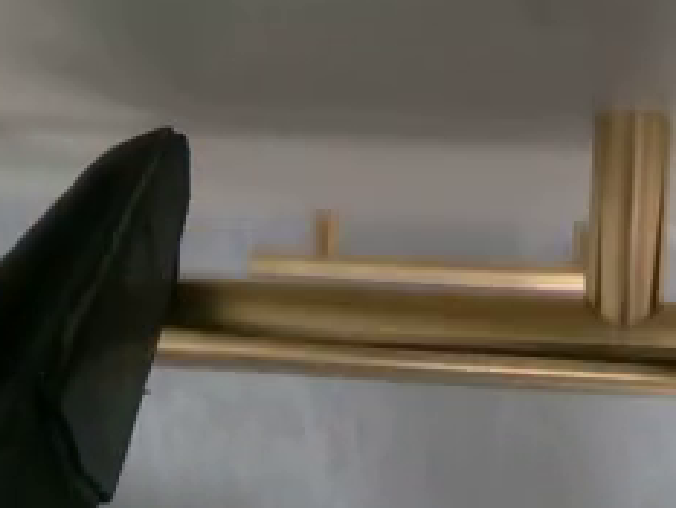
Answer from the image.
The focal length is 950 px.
Looking through the camera, point (375, 416) is about 21.2 in away.
From the lens, point (448, 460) is about 20.7 in away.
The depth at point (430, 463) is 20.8 in.
The depth of point (590, 425) is 19.8 in.
The estimated depth of point (355, 500) from the camera is 21.4 in.
